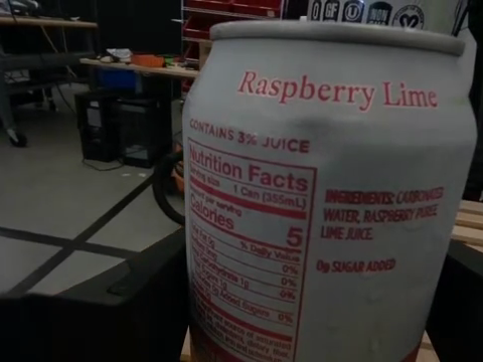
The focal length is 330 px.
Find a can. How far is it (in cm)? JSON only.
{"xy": [330, 129], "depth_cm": 5.5}
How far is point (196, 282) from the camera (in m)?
0.077
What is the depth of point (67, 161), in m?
2.531
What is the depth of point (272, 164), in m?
0.059
